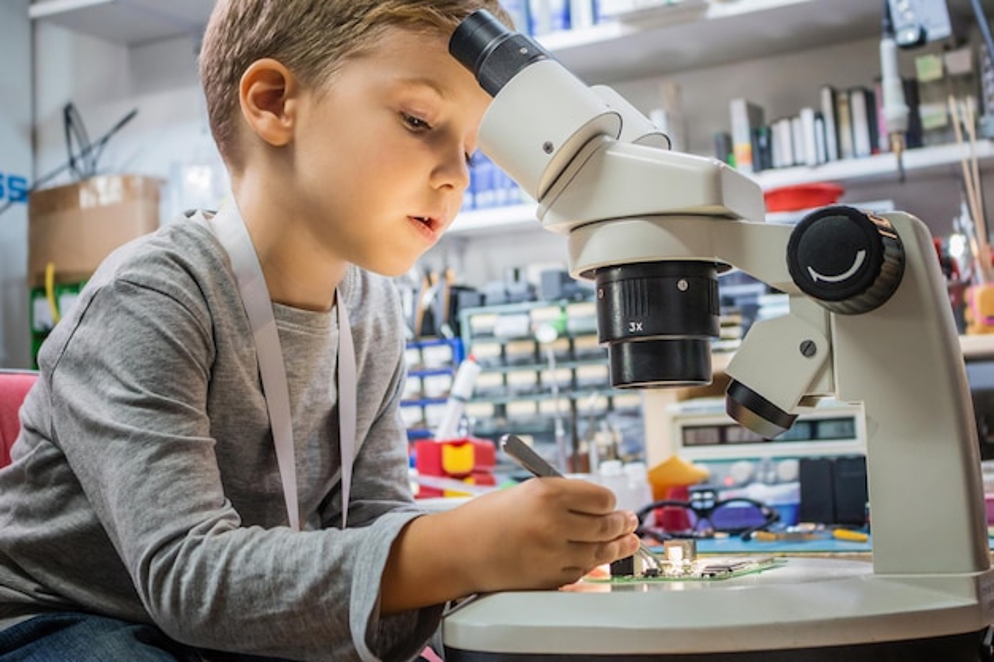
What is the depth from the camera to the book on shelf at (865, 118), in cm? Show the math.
Edge pixels: (861, 87), (866, 156)
Actual size across the line of sight ≈ 15.8 cm
Size in pixels = √((866 − 861)² + (156 − 87)²) = 69 px
Focal length ≈ 1050 px
Distance = focal length × actual size / size in pixels = 1050 × 15.8 / 69 = 240.4 cm
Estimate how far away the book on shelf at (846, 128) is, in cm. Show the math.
Edge pixels: (842, 90), (847, 158)
Actual size across the line of sight ≈ 15.9 cm
Size in pixels = √((847 − 842)² + (158 − 90)²) = 68 px
Distance = focal length × actual size / size in pixels = 1050 × 15.9 / 68 = 245.5 cm
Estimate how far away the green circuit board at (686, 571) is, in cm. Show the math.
Edge pixels: (591, 575), (776, 567)
Actual size across the line of sight ≈ 10.1 cm
Size in pixels = √((776 − 591)² + (575 − 567)²) = 185 px
Distance = focal length × actual size / size in pixels = 1050 × 10.1 / 185 = 57.3 cm
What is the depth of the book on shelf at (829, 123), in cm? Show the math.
Edge pixels: (827, 85), (831, 161)
Actual size across the line of sight ≈ 17.7 cm
Size in pixels = √((831 − 827)² + (161 − 85)²) = 76 px
Distance = focal length × actual size / size in pixels = 1050 × 17.7 / 76 = 244.5 cm
